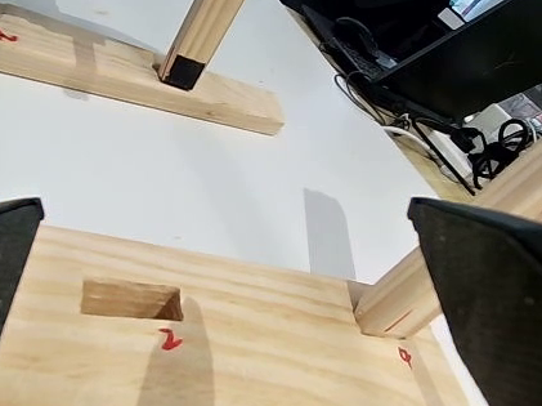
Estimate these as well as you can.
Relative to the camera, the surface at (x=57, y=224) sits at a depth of 0.162 metres.
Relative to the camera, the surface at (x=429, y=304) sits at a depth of 0.199 metres.
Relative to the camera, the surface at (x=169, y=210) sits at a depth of 0.209 metres.
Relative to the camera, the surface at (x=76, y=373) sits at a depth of 0.111 metres.
